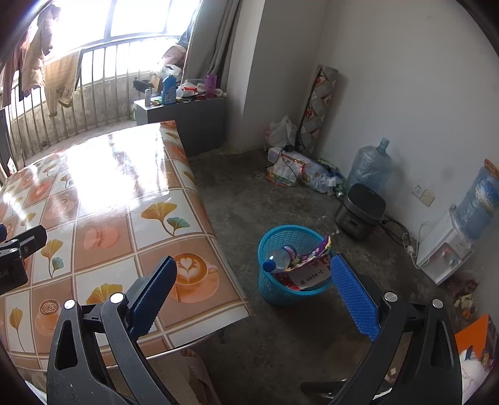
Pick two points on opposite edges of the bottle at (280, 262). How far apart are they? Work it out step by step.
Physical span: about 6.2 cm
Opposite edges: (273, 250), (285, 269)
Span in pixels = sqrt((285 - 273)^2 + (269 - 250)^2) = 22 px
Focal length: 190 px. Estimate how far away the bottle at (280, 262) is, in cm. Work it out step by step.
Depth = focal length * physical span / span in pixels = 190 * 6.2 / 22 = 53.5 cm
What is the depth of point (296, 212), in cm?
102.5
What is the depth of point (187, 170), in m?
0.360
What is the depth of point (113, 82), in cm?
141.8
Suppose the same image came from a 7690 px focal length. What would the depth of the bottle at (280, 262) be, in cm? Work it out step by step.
Depth = focal length * physical span / span in pixels = 7690 * 6.2 / 22 = 2167.2 cm
